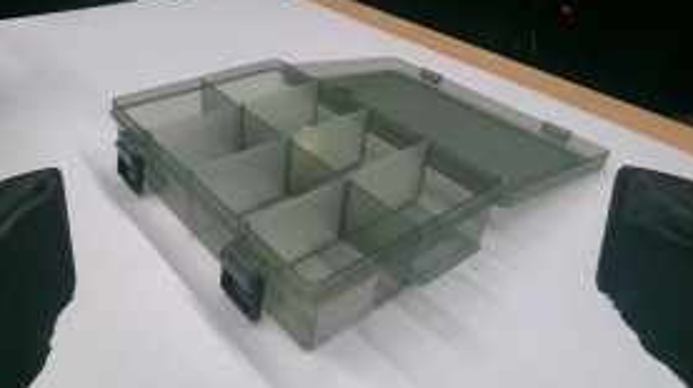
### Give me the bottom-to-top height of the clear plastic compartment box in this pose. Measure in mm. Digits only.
43

